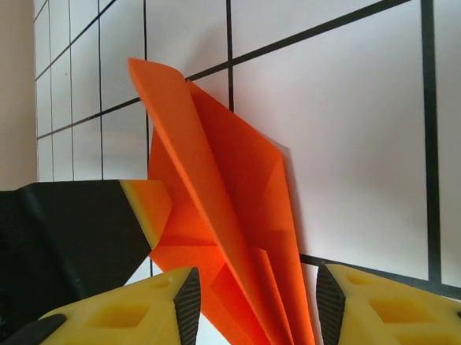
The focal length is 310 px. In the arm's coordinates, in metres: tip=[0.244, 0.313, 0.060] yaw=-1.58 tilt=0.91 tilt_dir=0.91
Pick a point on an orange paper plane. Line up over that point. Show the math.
Orange paper plane: at (230, 226)
Spot straight below the gripper: (344, 253)
Gap right in the picture ≈ -0.049 m
Gap up in the picture ≈ 0.009 m
Picture right, in the arm's axes = (cos(yaw), sin(yaw)) = (cos(-1.58), sin(-1.58)) = (-0.009, -1.000)
Picture up, in the arm's axes = (-sin(yaw), cos(yaw)) = (1.000, -0.009)
Move = gap right * picture right + gap up * picture up = -0.049 * (-0.009, -1.000) + 0.009 * (1.000, -0.009) = (0.009, 0.049) m
Goal = tip + move = (0.244, 0.313) + (0.009, 0.049) = (0.253, 0.362) m
Distance to move = sqrt(0.009^2 + 0.049^2) = 0.050 m
Already lined up (within 0.02 m)? 0.050 >= 0.02, so no
